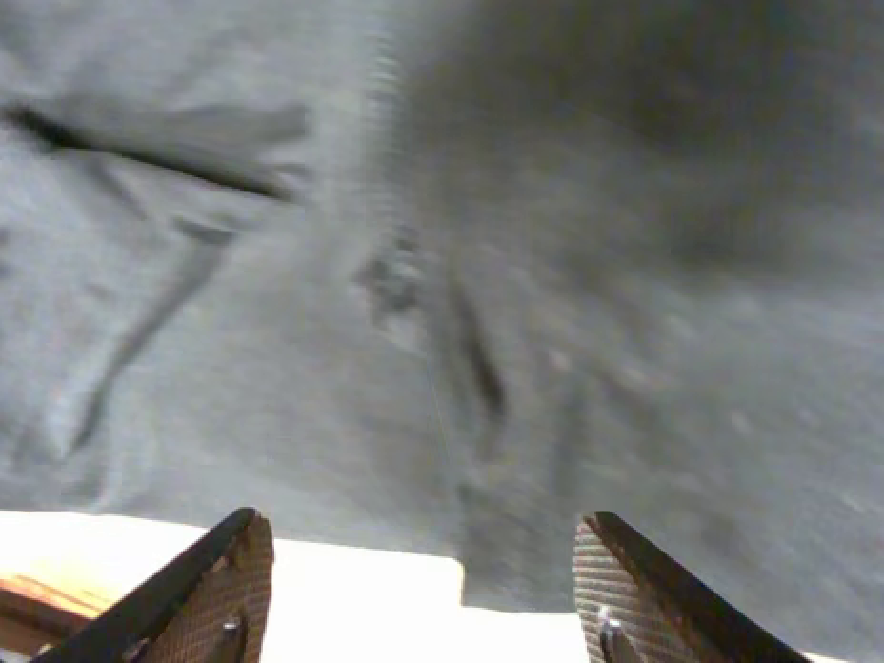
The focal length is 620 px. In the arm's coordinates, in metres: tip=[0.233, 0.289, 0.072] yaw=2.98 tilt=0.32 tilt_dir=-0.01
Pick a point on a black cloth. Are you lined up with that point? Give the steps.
Black cloth: pixel (429, 263)
Spot straight below the gripper: (520, 315)
Gap right in the picture ≈ -0.025 m
Gap up in the picture ≈ 0.011 m
Picture right, in the arm's axes = (cos(yaw), sin(yaw)) = (cos(2.98), sin(2.98)) = (-0.987, 0.161)
Picture up, in the arm's axes = (-sin(yaw), cos(yaw)) = (-0.161, -0.987)
Move = gap right × picture right + gap up × picture up = -0.025 × (-0.987, 0.161) + 0.011 × (-0.161, -0.987) = (0.023, -0.015) m
Target = tip + move = (0.233, 0.289) + (0.023, -0.015) = (0.256, 0.274) m
Distance to move = √(0.023² + (-0.015)²) = 0.027 m
Lined up (within 0.02 m)? 0.027 ≥ 0.02, so no
